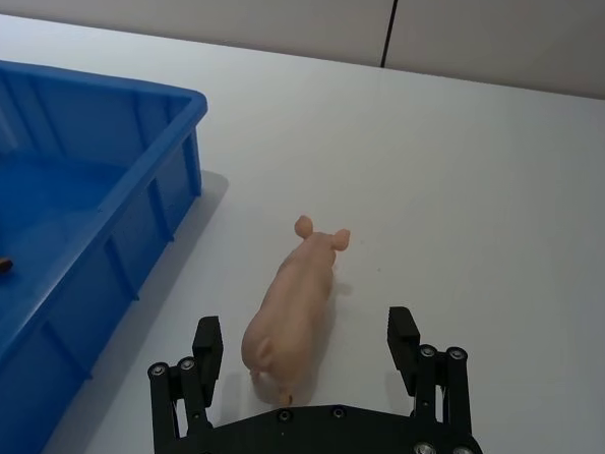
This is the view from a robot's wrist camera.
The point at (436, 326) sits 22.6 centimetres from the camera.
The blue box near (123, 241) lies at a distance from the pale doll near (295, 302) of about 9.3 centimetres.
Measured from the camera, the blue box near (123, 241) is 19.8 centimetres away.
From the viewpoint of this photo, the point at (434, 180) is 32.0 centimetres away.
